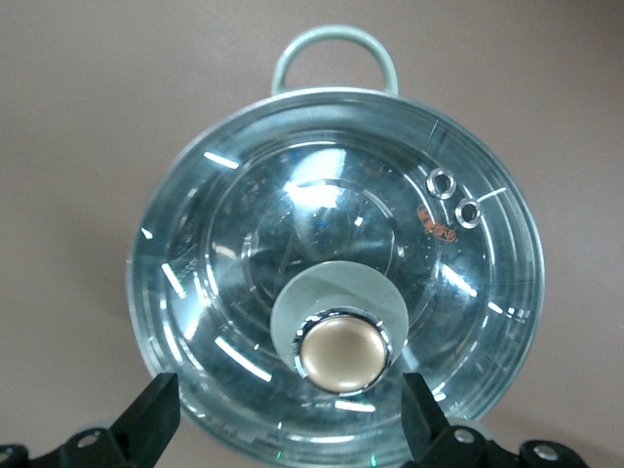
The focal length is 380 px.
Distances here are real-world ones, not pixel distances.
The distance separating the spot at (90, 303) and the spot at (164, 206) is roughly twenty-one centimetres.
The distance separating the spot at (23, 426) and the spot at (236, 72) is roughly forty-two centimetres.
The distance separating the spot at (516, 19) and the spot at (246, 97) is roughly twenty-four centimetres.
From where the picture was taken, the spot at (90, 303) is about thirty-six centimetres away.
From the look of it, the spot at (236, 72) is thirty-two centimetres from the camera.
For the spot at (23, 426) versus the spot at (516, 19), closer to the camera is the spot at (516, 19).
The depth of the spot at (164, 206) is twenty-two centimetres.
